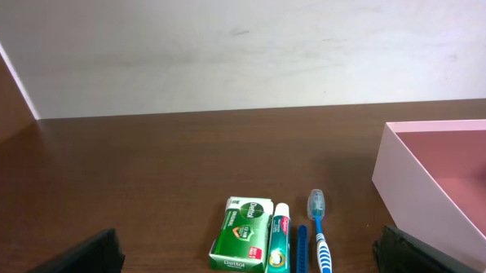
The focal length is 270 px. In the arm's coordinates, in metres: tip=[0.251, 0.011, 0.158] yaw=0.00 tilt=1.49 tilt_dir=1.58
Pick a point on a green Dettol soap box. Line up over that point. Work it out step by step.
Green Dettol soap box: pixel (238, 249)
Going straight down, the gripper lands: below the image
Offset right in the image ≈ -0.020 m
Offset up in the image ≈ 0.110 m
Image right, in the arm's axes = (cos(yaw), sin(yaw)) = (cos(0.00), sin(0.00)) = (1.000, 0.000)
Image up, in the arm's axes = (-sin(yaw), cos(yaw)) = (0.000, 1.000)
Move = offset right · image right + offset up · image up = -0.020 · (1.000, 0.000) + 0.110 · (0.000, 1.000) = (-0.020, 0.110) m
Goal = tip + move = (0.251, 0.011) + (-0.020, 0.110) = (0.231, 0.121) m
Length of the move = √((-0.020)² + 0.110²) = 0.112 m
Lined up before moving (within 0.02 m)? 0.112 ≥ 0.02, so no
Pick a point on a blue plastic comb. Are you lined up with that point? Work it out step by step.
Blue plastic comb: pixel (302, 268)
Going straight down, the gripper lands: below the image
Offset right in the image ≈ 0.043 m
Offset up in the image ≈ 0.101 m
Image right, in the arm's axes = (cos(yaw), sin(yaw)) = (cos(0.00), sin(0.00)) = (1.000, 0.000)
Image up, in the arm's axes = (-sin(yaw), cos(yaw)) = (0.000, 1.000)
Move = offset right · image right + offset up · image up = 0.043 · (1.000, 0.000) + 0.101 · (0.000, 1.000) = (0.043, 0.101) m
Goal = tip + move = (0.251, 0.011) + (0.043, 0.101) = (0.294, 0.112) m
Length of the move = √(0.043² + 0.101²) = 0.110 m
Lined up (within 0.02 m)? 0.110 ≥ 0.02, so no
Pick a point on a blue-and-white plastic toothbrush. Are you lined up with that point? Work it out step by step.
Blue-and-white plastic toothbrush: pixel (316, 200)
Going straight down, the gripper lands: below the image
Offset right in the image ≈ 0.073 m
Offset up in the image ≈ 0.182 m
Image right, in the arm's axes = (cos(yaw), sin(yaw)) = (cos(0.00), sin(0.00)) = (1.000, 0.000)
Image up, in the arm's axes = (-sin(yaw), cos(yaw)) = (0.000, 1.000)
Move = offset right · image right + offset up · image up = 0.073 · (1.000, 0.000) + 0.182 · (0.000, 1.000) = (0.073, 0.182) m
Goal = tip + move = (0.251, 0.011) + (0.073, 0.182) = (0.324, 0.193) m
Length of the move = √(0.073² + 0.182²) = 0.196 m
Lined up (within 0.02 m)? 0.196 ≥ 0.02, so no
